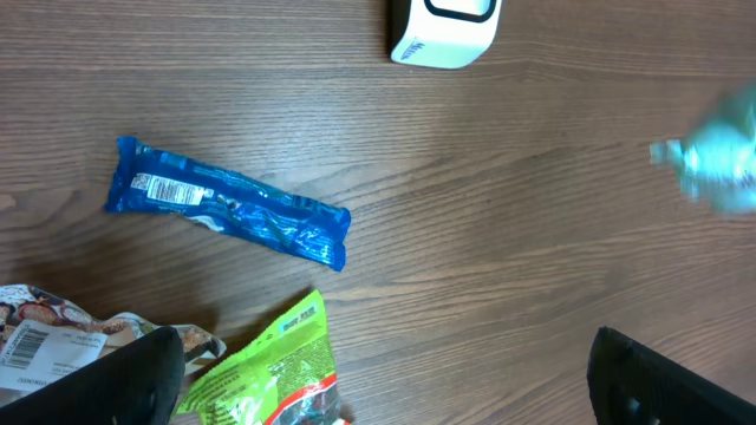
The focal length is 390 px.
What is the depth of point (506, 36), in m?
0.428
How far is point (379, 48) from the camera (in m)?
0.375
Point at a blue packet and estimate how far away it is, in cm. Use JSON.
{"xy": [167, 183], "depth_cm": 28.6}
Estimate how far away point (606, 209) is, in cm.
49.9
